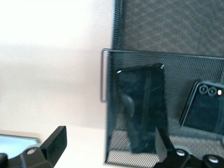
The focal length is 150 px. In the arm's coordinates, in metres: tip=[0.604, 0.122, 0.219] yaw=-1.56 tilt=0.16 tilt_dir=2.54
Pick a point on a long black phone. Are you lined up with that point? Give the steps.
Long black phone: pixel (143, 106)
Where the gripper would land: (120, 98)
Offset right in the image ~ 0.038 m
Offset up in the image ~ -0.010 m
Image right, in the arm's axes = (cos(yaw), sin(yaw)) = (cos(-1.56), sin(-1.56)) = (0.011, -1.000)
Image up, in the arm's axes = (-sin(yaw), cos(yaw)) = (1.000, 0.011)
Move = offset right * image right + offset up * image up = 0.038 * (0.011, -1.000) + (-0.010) * (1.000, 0.011) = (-0.010, -0.038) m
New position = tip + move = (0.604, 0.122) + (-0.010, -0.038) = (0.594, 0.084) m
Distance to move = sqrt((-0.010)**2 + (-0.038)**2) = 0.039 m
Lined up (within 0.02 m)? 0.039 >= 0.02, so no
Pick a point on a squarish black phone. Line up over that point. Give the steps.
Squarish black phone: pixel (211, 108)
Where the gripper would land: (120, 98)
Offset right in the image ~ 0.142 m
Offset up in the image ~ -0.008 m
Image right, in the arm's axes = (cos(yaw), sin(yaw)) = (cos(-1.56), sin(-1.56)) = (0.011, -1.000)
Image up, in the arm's axes = (-sin(yaw), cos(yaw)) = (1.000, 0.011)
Move = offset right * image right + offset up * image up = 0.142 * (0.011, -1.000) + (-0.008) * (1.000, 0.011) = (-0.006, -0.142) m
New position = tip + move = (0.604, 0.122) + (-0.006, -0.142) = (0.598, -0.020) m
Distance to move = sqrt((-0.006)**2 + (-0.142)**2) = 0.142 m
Lined up before the move (within 0.02 m)? 0.142 >= 0.02, so no
